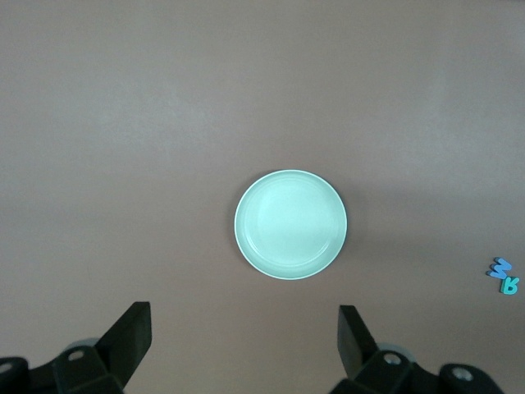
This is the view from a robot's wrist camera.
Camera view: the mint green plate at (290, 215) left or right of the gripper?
right
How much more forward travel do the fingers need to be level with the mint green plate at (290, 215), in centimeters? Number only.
42.1
